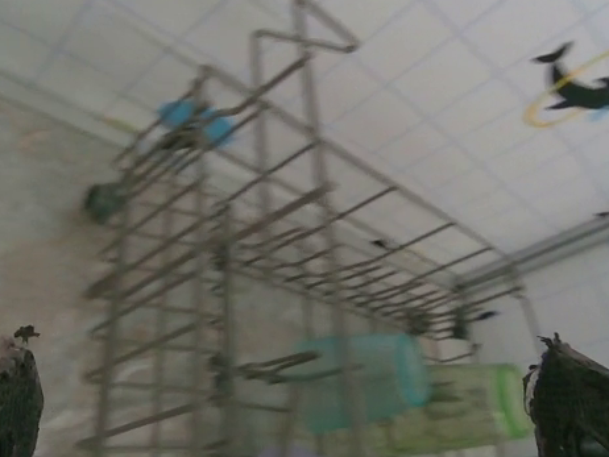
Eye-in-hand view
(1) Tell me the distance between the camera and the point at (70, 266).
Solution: about 0.389 metres
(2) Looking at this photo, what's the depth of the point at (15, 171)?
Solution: about 0.386 metres
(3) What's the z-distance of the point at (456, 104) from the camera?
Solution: about 0.562 metres
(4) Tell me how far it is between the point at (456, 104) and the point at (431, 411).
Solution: about 0.317 metres
